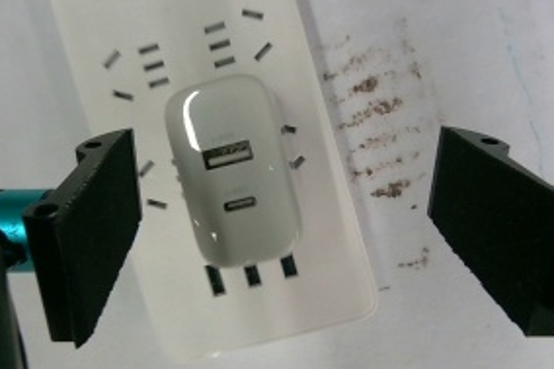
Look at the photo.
Width across the glossy white two-pronged plug adapter, please.
1.4 inches
What's the camera depth reading for the glossy white two-pronged plug adapter?
5.4 inches
Looking at this picture, how long is the glossy white two-pronged plug adapter?
2.4 inches
Along the viewing direction, how far away is the power strip?
5.9 inches
